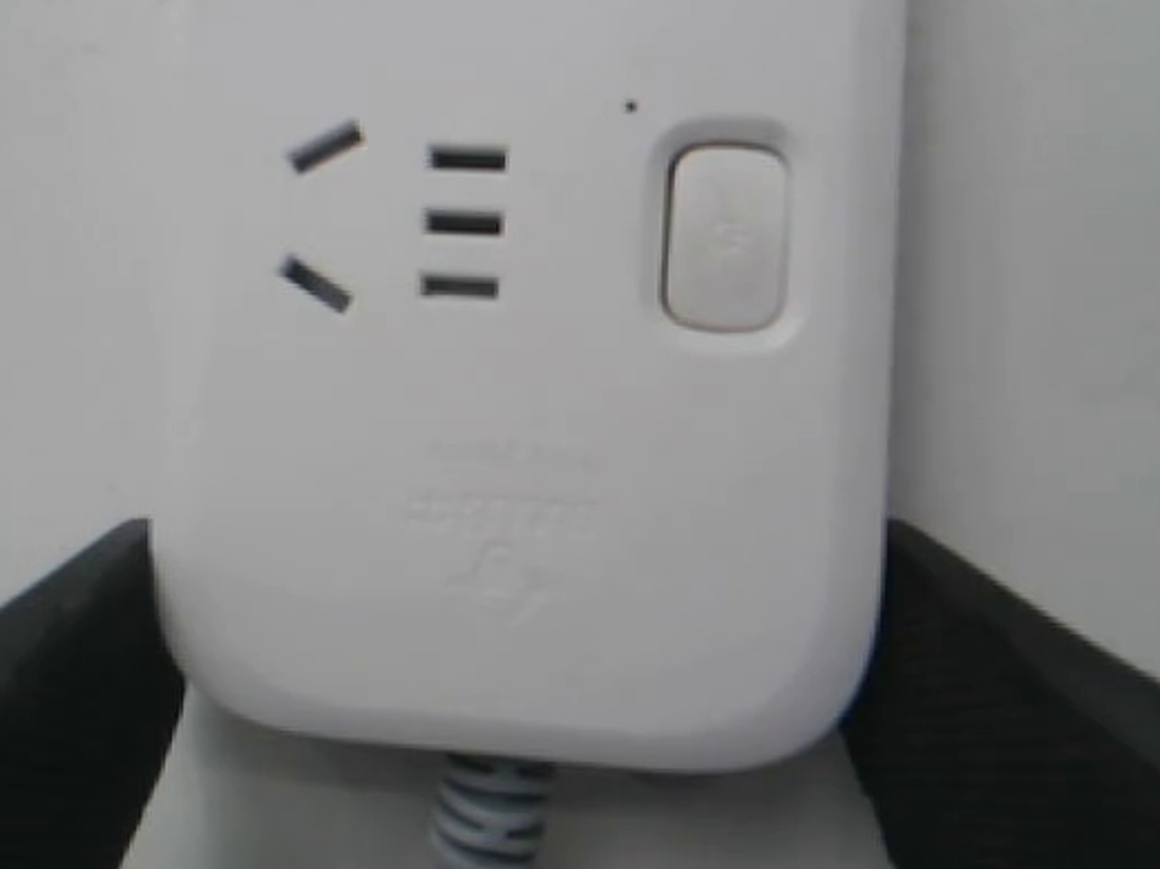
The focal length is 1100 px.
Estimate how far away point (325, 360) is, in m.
0.106
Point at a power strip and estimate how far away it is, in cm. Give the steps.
Pixel: (524, 485)
Edges: (189, 292), (890, 322)
Span in pixels = sqrt((890 - 189)^2 + (322 - 292)^2) = 702 px
Real span ≈ 6.7 cm
Depth = focal length * real span / span in pixels = 1100 * 6.7 / 702 = 10.5 cm
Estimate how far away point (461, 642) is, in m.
0.101
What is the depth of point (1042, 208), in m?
0.127
